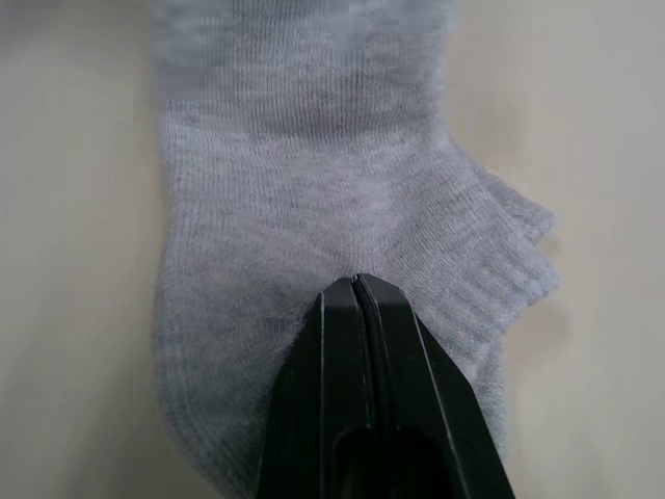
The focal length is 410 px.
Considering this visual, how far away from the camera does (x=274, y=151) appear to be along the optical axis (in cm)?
10.6

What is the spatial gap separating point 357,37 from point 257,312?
75mm

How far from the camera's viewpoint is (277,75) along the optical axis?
10.5cm

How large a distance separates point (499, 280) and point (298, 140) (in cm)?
6.1

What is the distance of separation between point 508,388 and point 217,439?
0.067 m

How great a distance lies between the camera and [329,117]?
0.350ft

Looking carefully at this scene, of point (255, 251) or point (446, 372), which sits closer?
point (446, 372)

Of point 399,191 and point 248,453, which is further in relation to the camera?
point 399,191

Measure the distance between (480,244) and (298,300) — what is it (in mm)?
46

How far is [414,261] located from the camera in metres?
0.099

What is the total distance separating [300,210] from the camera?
0.101 meters

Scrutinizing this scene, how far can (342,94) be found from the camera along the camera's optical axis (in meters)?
0.106

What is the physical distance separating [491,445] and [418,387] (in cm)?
1.2

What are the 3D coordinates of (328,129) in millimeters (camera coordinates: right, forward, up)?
(-1, 108, 31)

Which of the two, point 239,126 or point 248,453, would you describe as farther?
point 239,126

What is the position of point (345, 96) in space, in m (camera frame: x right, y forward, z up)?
(0.004, 0.106, 0.040)

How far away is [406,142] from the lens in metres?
0.110

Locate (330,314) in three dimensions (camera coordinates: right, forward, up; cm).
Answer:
(0.0, 7.3, -1.2)

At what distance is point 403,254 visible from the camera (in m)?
0.100

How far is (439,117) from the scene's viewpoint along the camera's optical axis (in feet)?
0.363

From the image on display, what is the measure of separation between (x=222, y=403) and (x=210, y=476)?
0.012 m
